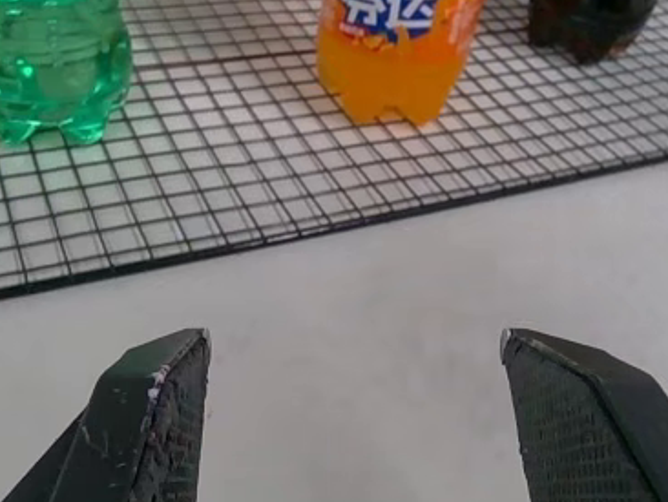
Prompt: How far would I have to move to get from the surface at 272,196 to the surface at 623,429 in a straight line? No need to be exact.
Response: 8 inches

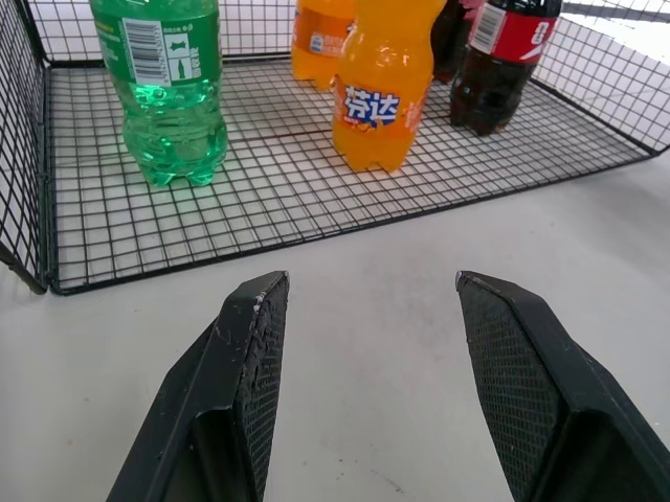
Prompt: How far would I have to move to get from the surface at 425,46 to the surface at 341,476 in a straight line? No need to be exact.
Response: 9 inches

